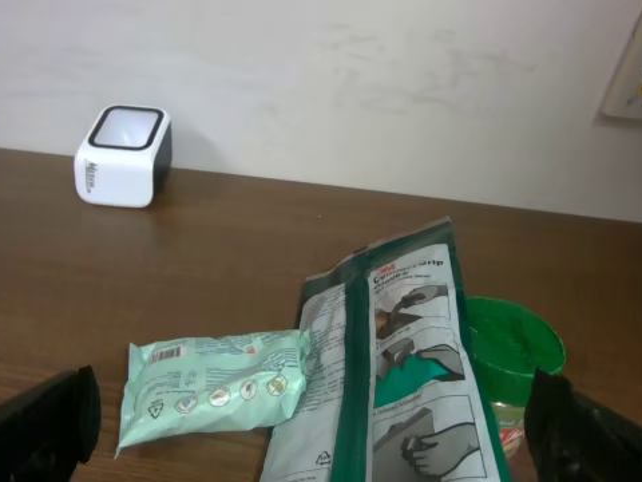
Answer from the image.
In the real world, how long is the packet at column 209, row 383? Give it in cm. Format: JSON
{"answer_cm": 11.4}
